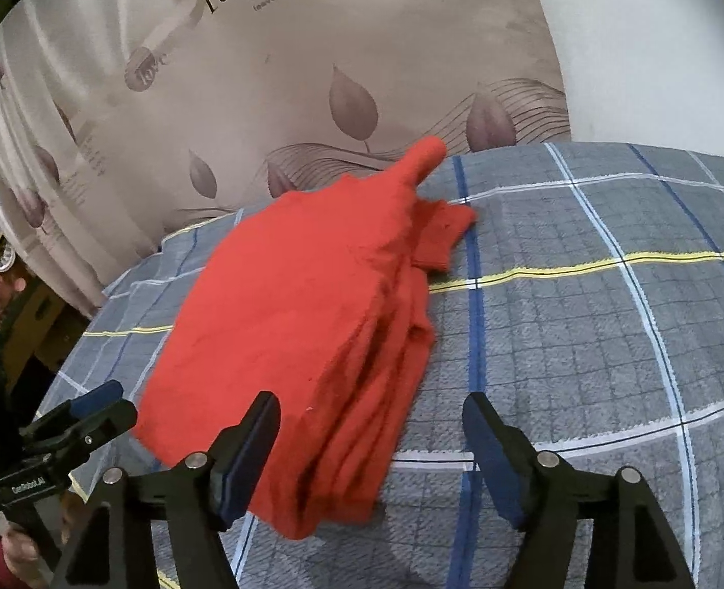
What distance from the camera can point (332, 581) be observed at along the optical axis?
91mm

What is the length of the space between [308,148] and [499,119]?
0.755 feet

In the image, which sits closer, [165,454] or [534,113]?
[165,454]

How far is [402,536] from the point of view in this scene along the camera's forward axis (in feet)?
0.327

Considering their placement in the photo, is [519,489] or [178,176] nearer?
[519,489]

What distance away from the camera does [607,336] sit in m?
0.124

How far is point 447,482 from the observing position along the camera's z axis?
0.111 m

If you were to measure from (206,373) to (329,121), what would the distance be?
0.296 m

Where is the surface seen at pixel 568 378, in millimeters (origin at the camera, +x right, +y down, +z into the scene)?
(98, 38, 122)

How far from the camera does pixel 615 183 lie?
20.0cm

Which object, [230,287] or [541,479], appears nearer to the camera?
[541,479]

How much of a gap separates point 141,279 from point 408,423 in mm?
571

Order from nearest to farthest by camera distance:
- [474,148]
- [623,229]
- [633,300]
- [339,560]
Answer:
1. [339,560]
2. [633,300]
3. [623,229]
4. [474,148]

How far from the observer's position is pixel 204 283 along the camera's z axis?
0.736ft

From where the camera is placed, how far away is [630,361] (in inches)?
4.28

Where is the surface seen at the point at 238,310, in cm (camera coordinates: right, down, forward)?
(-8.0, 1.0, 19.3)

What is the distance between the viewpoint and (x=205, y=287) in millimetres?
219

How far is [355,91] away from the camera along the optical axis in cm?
28.6

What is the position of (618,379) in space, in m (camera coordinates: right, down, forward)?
(0.120, 0.038, 0.107)

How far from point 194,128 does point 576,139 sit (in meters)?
0.504

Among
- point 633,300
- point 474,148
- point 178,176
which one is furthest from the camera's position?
point 178,176

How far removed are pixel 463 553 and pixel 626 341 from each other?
0.419ft

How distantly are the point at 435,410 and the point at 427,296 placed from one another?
7.3 centimetres
